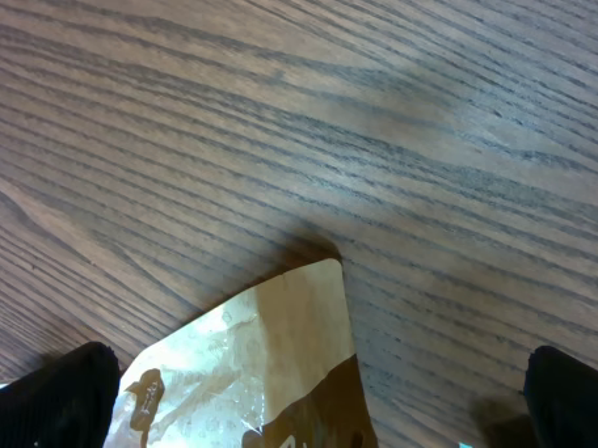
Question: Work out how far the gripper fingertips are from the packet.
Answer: 6 cm

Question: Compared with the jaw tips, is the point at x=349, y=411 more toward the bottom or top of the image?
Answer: Bottom

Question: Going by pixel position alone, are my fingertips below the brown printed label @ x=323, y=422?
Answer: No

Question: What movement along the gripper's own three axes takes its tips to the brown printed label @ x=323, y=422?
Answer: Left: 0 cm, down: 6 cm and forward: 3 cm

